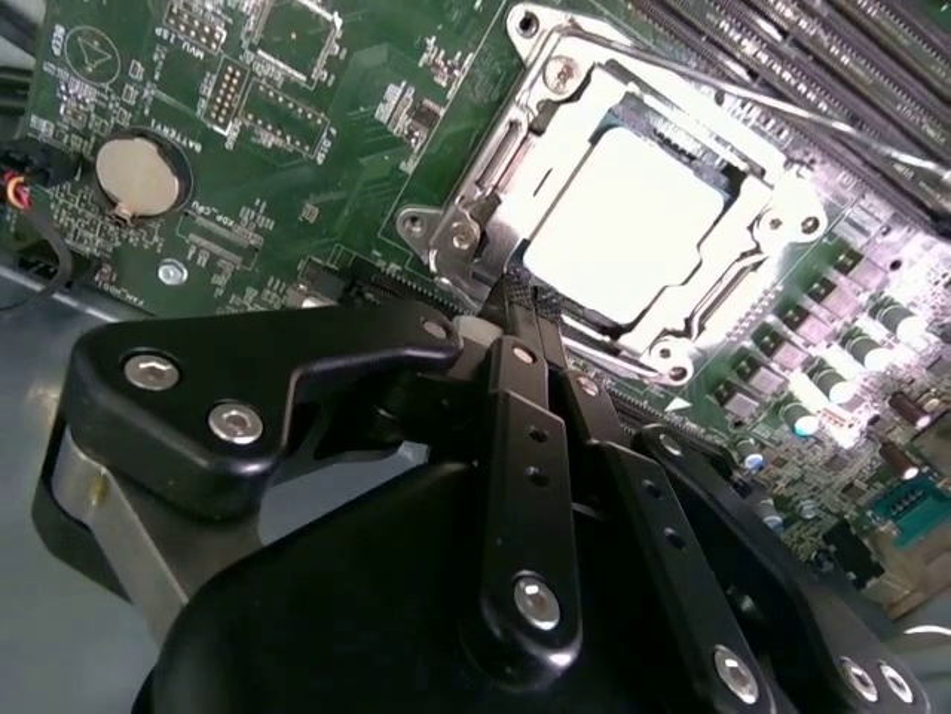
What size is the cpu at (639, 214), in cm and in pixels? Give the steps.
Physical span ≈ 4.3 cm
Edge pixels: (580, 301), (676, 160)
Span in pixels = √((676 - 580)² + (301 - 160)²) = 171 px
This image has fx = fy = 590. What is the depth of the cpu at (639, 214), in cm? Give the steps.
Distance from the camera = focal length × physical span / span in pixels = 590 × 4.3 / 171 = 14.8 cm
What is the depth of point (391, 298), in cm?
16.6
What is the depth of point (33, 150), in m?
0.141
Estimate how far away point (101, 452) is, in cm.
6.9
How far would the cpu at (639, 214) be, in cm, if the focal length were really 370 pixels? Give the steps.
Distance from the camera = focal length × physical span / span in pixels = 370 × 4.3 / 171 = 9.3 cm
